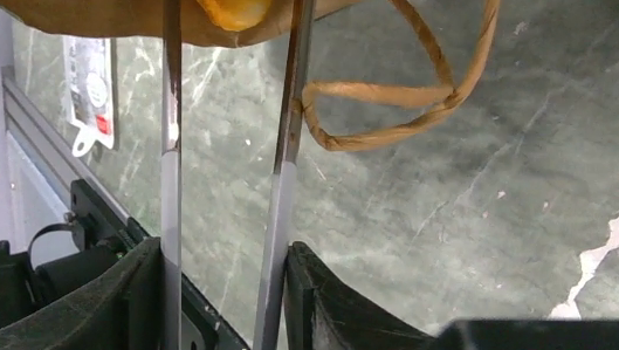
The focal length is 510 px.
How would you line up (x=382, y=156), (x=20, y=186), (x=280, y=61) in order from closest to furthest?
(x=382, y=156), (x=280, y=61), (x=20, y=186)

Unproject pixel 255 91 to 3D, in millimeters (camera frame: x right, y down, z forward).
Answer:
(-26, -39, 240)

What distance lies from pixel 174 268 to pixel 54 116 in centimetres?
36.7

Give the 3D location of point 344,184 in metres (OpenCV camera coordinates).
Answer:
(0.014, 0.004, 0.214)

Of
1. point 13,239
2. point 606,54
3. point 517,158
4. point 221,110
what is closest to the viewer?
point 606,54

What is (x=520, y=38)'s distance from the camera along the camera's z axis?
156 mm

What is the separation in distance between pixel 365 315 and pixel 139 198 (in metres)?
0.291

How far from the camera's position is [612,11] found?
0.139 metres

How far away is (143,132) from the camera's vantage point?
32.4 cm

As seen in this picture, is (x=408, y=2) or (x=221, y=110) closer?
(x=408, y=2)

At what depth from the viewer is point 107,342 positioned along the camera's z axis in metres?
0.078

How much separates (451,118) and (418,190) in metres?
0.029

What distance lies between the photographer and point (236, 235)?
0.276m

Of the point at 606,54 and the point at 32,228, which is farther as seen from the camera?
the point at 32,228

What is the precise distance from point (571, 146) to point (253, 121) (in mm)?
138

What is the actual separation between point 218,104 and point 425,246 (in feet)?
0.425

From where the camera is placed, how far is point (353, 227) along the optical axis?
0.709 ft

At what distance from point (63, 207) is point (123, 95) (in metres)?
0.182

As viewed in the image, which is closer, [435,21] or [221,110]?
[435,21]

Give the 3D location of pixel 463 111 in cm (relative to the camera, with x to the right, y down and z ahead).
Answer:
(4.9, -2.0, 17.2)

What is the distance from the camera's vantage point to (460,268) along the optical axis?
186mm

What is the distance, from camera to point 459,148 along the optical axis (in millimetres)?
176

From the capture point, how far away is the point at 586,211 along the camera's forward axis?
15.4 cm
